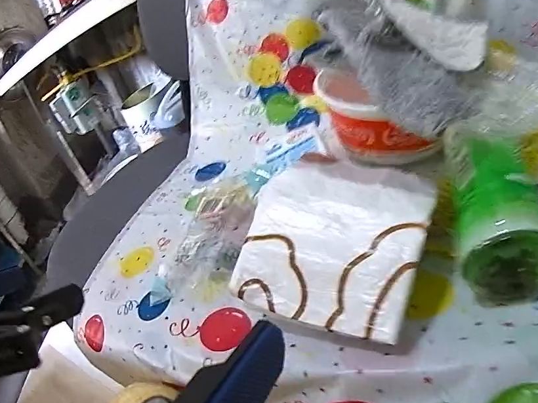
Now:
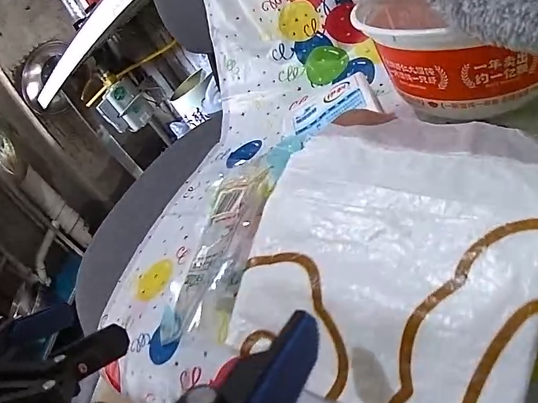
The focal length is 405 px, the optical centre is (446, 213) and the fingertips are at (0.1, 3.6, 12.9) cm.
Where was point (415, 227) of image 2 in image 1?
[349, 223]
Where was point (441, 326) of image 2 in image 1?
[360, 273]
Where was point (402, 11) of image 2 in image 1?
[349, 88]
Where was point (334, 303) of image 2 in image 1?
[302, 261]
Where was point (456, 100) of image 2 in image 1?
[378, 152]
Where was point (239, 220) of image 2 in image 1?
[222, 219]
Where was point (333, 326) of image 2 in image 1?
[300, 274]
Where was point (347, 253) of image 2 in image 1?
[309, 235]
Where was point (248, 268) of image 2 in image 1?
[246, 243]
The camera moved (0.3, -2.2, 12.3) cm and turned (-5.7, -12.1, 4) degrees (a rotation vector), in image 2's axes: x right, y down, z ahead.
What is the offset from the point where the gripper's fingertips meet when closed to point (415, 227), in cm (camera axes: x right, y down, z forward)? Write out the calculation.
Match in image 1: (349, 223)
Lens distortion: small
Corrected for the turn = (349, 223) rotated by (5.7, 12.1, -4) degrees = (436, 186)
Shift in y = 186 - 227 = -41 px
Pixels from centre = 186 - 213 = -27 px
Depth = (focal length × move down - pixels from centre × move ahead) / shift = (405 × (-2.2) - (-27) × 12.3) / (-41) = (-891 - (-332.1)) / (-41) = -558.9 / (-41) = 13.6 cm
Right of the camera = (x - centre x) × depth / focal length = (415 - 446) × 13.6 / 405 = -1.0 cm
Down from the camera = (y - centre y) × depth / focal length = (227 - 213) × 13.6 / 405 = 0.5 cm
From the fingertips = (right, down, depth) - fingertips = (-1.0, 0.5, 13.6) - (0.1, 3.6, 12.9) = (-1.1, -3.1, 0.7) cm
Is that point where the fingertips would close? no
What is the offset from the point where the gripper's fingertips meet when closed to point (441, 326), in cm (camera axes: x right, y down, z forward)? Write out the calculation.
Match in image 1: (360, 273)
Lens distortion: small
Corrected for the turn = (360, 273) rotated by (5.7, 12.1, -4) degrees = (450, 234)
Shift in y = 234 - 326 = -92 px
Pixels from centre = 234 - 213 = 21 px
Depth = (focal length × move down - pixels from centre × move ahead) / shift = (405 × (-2.2) - 21 × 12.3) / (-92) = (-891 - 258.3) / (-92) = -1149.3 / (-92) = 12.5 cm
Right of the camera = (x - centre x) × depth / focal length = (441 - 446) × 12.5 / 405 = -0.2 cm
Down from the camera = (y - centre y) × depth / focal length = (326 - 213) × 12.5 / 405 = 3.5 cm
From the fingertips = (right, down, depth) - fingertips = (-0.2, 3.5, 12.5) - (0.1, 3.6, 12.9) = (-0.3, -0.1, -0.4) cm
Is that point where the fingertips would close? yes
